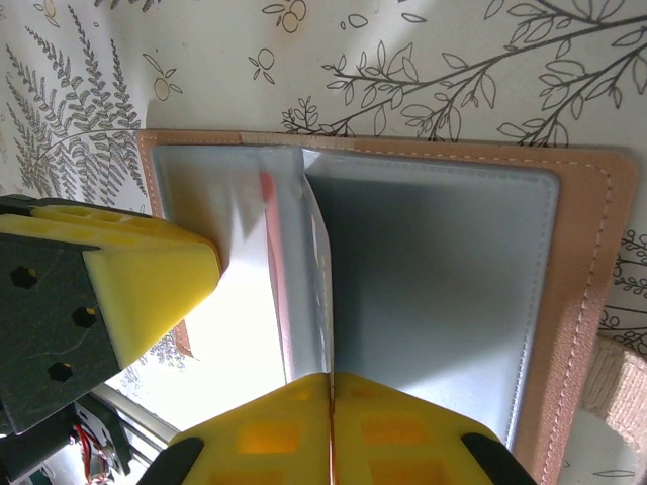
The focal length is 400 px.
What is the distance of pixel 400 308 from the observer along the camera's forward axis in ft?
0.371

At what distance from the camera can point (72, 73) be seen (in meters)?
0.172

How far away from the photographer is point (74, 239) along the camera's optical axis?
0.109 m

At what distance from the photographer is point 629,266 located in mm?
80

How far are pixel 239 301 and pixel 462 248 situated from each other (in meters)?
0.094

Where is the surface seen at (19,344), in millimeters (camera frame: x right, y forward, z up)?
(-81, 103, -27)

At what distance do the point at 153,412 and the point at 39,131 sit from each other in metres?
0.193

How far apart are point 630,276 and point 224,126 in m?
0.118

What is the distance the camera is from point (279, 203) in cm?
12.1

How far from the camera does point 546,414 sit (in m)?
0.100

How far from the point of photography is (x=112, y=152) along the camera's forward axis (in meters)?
0.176

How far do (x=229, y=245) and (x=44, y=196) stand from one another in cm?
17.1

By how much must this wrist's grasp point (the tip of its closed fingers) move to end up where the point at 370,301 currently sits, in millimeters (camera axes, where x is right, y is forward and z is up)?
(12, 25, 18)

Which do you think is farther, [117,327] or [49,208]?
[49,208]

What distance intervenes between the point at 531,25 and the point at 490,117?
0.018m

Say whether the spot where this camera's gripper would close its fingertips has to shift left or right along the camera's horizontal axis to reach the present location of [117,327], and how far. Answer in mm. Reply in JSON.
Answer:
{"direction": "left", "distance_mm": 60}

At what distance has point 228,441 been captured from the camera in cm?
6.3

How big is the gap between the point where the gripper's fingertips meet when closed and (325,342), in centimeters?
4.1

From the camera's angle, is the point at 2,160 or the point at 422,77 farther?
the point at 2,160

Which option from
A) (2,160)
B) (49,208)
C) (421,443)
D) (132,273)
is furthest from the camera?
(2,160)

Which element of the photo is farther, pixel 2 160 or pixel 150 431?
pixel 150 431

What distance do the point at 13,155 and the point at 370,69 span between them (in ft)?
0.837

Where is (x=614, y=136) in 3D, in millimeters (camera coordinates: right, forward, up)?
(54, 74, 20)

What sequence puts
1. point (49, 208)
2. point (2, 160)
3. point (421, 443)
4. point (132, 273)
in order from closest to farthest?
point (421, 443)
point (132, 273)
point (49, 208)
point (2, 160)

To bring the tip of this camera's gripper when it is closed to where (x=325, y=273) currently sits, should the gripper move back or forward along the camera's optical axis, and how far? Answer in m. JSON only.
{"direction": "forward", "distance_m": 0.029}

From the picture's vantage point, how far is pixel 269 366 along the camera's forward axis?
16.5cm

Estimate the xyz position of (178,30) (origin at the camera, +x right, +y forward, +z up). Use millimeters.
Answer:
(-48, 127, 69)
